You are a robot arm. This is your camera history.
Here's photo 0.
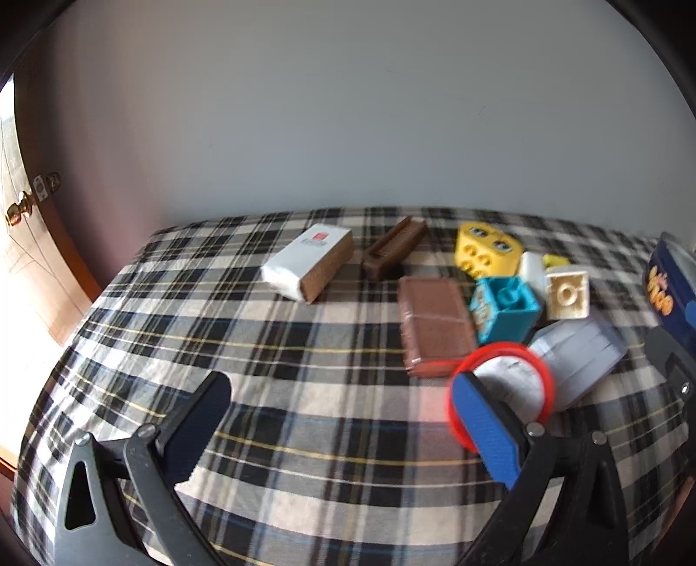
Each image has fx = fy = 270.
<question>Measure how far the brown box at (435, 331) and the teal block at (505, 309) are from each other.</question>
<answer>around 0.045 meters</answer>
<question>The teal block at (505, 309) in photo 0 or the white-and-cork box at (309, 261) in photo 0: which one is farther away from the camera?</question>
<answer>the white-and-cork box</answer>
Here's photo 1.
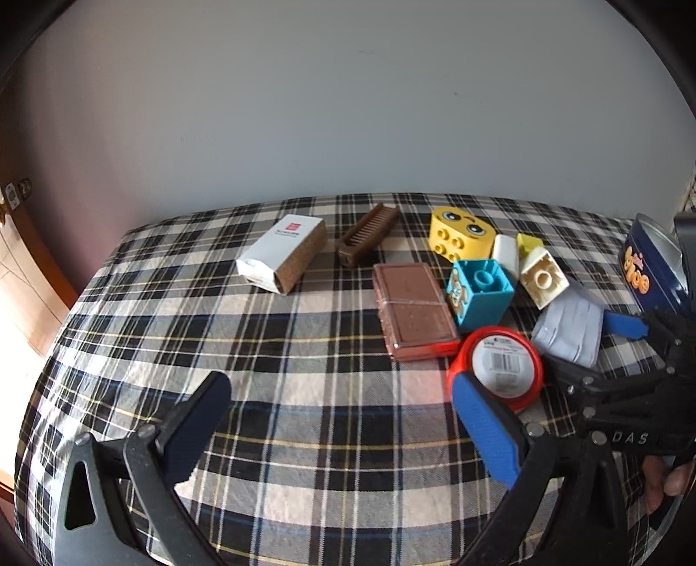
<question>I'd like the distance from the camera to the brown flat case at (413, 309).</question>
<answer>around 0.159 meters</answer>
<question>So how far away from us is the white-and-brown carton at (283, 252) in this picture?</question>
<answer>around 0.199 meters</answer>
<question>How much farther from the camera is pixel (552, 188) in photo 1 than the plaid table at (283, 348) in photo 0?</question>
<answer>0.111 meters</answer>
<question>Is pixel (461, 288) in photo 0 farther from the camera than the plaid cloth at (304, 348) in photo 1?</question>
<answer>yes</answer>
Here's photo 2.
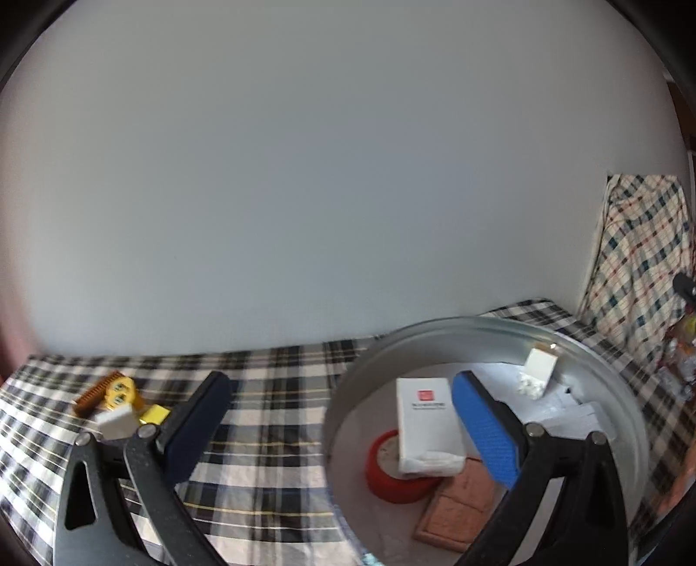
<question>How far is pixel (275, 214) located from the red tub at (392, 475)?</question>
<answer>around 0.286 meters</answer>
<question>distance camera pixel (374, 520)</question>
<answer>around 0.129 meters</answer>
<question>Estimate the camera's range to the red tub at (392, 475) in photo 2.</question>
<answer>around 0.142 meters</answer>
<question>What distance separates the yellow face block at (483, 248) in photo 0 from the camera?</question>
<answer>around 0.187 meters</answer>
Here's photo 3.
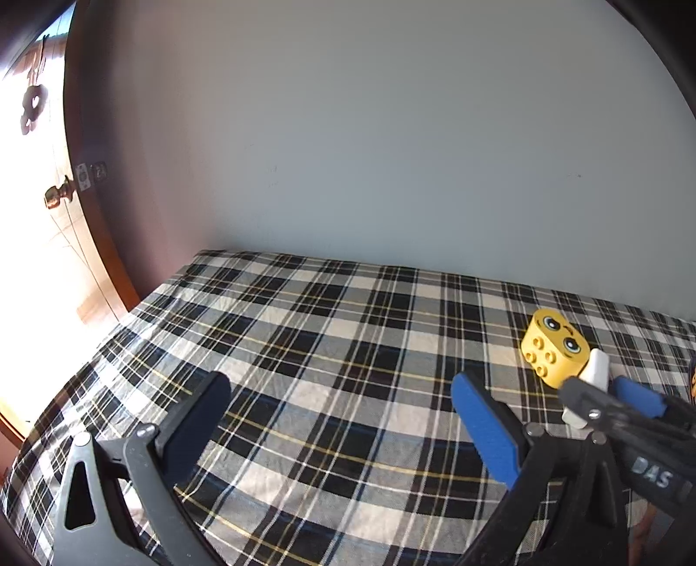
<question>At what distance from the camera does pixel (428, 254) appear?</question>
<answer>around 0.288 meters</answer>
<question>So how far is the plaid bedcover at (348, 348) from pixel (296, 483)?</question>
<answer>around 0.111 meters</answer>
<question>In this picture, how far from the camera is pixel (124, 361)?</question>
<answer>around 0.201 meters</answer>
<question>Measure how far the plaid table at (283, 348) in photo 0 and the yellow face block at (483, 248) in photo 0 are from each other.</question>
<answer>around 0.169 meters</answer>
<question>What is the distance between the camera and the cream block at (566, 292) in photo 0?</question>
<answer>around 0.129 meters</answer>
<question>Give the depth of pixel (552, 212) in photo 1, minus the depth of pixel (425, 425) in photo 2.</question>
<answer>0.133 meters</answer>
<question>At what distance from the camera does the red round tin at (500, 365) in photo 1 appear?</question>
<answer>around 0.121 meters</answer>
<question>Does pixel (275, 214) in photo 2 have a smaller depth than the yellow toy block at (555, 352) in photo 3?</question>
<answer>no</answer>
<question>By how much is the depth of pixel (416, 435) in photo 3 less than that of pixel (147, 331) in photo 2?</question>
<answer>0.178 meters</answer>
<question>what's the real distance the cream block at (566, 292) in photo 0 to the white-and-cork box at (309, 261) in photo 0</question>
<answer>around 0.189 meters</answer>
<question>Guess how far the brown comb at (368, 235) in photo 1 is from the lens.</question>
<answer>around 0.229 meters</answer>
